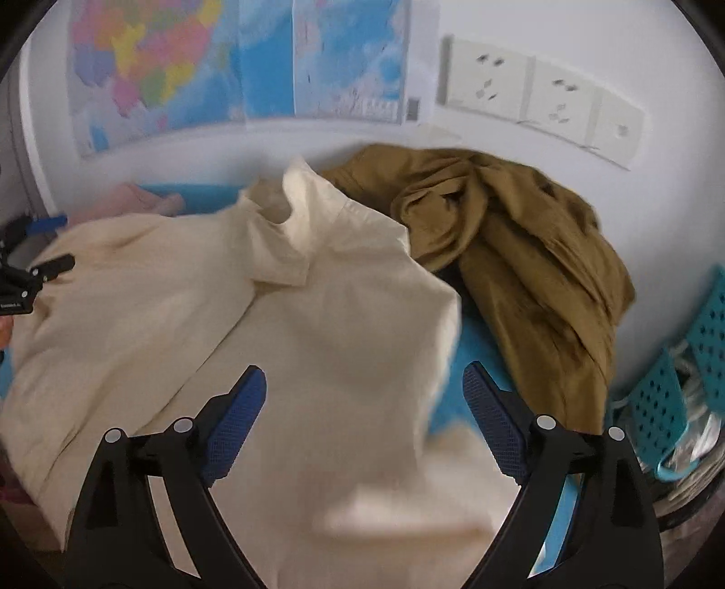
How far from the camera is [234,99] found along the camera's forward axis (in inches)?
11.10

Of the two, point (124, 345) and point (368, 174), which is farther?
point (368, 174)

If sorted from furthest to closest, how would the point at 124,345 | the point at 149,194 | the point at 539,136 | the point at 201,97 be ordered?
the point at 149,194
the point at 201,97
the point at 539,136
the point at 124,345

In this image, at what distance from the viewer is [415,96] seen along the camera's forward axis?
24.3cm

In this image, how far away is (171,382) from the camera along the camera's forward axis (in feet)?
0.612

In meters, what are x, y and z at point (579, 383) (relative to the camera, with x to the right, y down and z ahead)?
(0.192, 0.082, 0.184)

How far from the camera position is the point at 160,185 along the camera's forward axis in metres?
0.417

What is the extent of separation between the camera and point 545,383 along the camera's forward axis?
7.82 inches

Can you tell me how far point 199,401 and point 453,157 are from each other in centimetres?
33.7

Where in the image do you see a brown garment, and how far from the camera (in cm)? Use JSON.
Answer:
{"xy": [512, 245], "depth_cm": 23.5}

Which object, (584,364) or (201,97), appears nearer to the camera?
(584,364)

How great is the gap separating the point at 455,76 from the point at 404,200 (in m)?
0.153

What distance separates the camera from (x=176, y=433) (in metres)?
0.060

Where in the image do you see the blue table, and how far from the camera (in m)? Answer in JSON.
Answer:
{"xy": [471, 345], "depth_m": 0.255}

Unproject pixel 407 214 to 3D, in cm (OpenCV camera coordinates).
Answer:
(4.1, -7.0, 24.7)

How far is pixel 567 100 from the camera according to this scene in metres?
0.184

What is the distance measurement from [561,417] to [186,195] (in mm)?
612

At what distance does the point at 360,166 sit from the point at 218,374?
25.1 cm

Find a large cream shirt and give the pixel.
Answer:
(290, 317)

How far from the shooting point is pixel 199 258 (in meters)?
0.252
